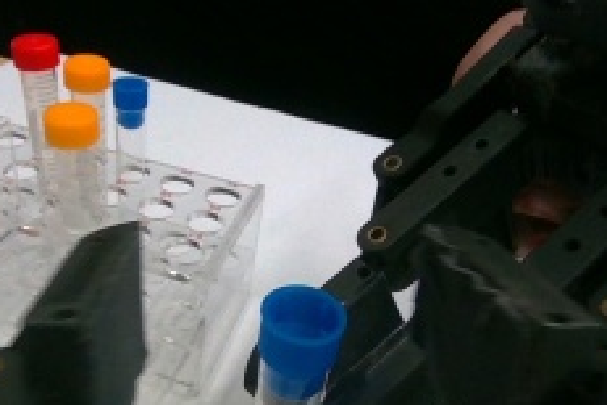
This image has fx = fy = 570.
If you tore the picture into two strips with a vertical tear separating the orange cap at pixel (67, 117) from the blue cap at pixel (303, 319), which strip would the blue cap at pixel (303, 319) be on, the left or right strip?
right
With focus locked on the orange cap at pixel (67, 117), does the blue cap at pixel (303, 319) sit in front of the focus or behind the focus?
in front of the focus
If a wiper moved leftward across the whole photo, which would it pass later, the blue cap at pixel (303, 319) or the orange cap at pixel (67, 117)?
the orange cap
